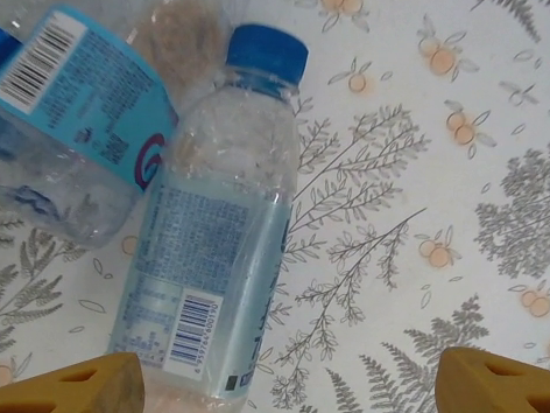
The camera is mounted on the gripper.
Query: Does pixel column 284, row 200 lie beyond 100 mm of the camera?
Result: Yes
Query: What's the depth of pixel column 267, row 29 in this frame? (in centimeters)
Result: Maybe 17.8 cm.
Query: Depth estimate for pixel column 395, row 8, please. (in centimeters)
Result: Somewhere near 21.7 cm.
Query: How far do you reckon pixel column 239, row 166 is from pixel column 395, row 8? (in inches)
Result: Just about 4.5 in.
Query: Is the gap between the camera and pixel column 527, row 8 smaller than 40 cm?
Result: Yes
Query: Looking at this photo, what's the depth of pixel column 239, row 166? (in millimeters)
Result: It's about 172 mm away.
